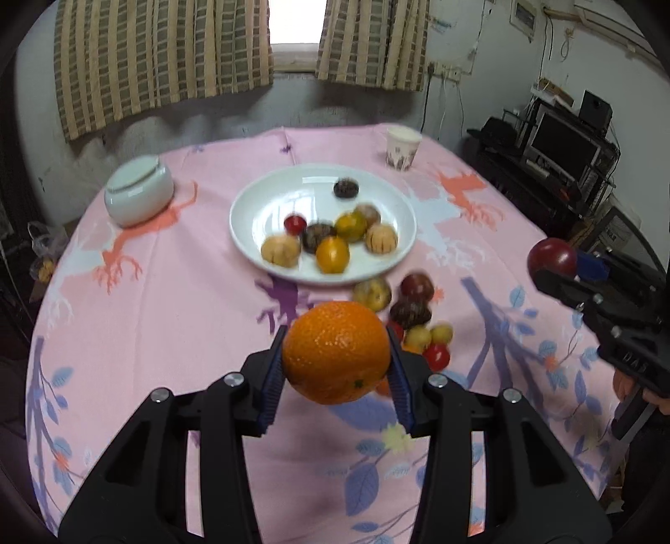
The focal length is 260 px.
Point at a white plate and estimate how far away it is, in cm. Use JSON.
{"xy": [267, 200], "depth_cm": 37.8}
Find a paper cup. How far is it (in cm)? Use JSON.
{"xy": [402, 146], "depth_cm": 44.0}
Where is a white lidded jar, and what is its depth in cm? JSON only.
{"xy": [137, 192], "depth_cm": 30.7}
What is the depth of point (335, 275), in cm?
27.9
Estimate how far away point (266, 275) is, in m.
0.294
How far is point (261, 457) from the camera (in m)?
0.167
